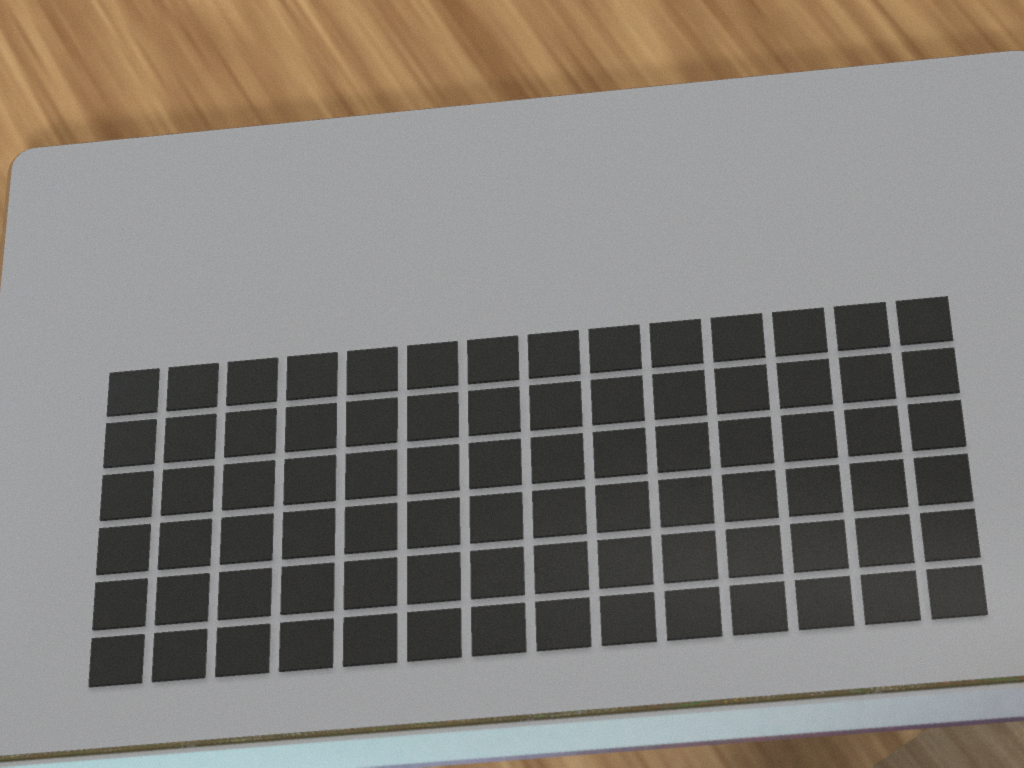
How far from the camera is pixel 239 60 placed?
0.999 m

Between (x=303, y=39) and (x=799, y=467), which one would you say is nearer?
(x=799, y=467)

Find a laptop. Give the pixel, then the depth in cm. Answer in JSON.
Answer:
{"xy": [519, 426], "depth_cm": 88.5}

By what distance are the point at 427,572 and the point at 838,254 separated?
0.165 metres

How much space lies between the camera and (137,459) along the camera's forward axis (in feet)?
2.943

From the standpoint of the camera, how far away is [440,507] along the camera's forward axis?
873 mm

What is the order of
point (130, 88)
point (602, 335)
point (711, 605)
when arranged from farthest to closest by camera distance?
point (130, 88), point (602, 335), point (711, 605)

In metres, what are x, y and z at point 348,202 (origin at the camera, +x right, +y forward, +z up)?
(-0.053, 0.943, 0.059)

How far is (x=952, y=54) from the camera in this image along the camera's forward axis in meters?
0.960

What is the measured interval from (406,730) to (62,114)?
0.421 meters

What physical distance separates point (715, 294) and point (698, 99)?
0.078 metres

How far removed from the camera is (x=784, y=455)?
867mm

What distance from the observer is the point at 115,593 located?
87.2 centimetres

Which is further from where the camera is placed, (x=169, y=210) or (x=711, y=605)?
(x=169, y=210)

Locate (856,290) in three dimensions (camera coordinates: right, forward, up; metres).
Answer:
(0.106, 0.898, 0.029)

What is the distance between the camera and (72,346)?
925 millimetres

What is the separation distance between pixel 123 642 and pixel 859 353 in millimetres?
238

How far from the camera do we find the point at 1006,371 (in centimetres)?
87.5
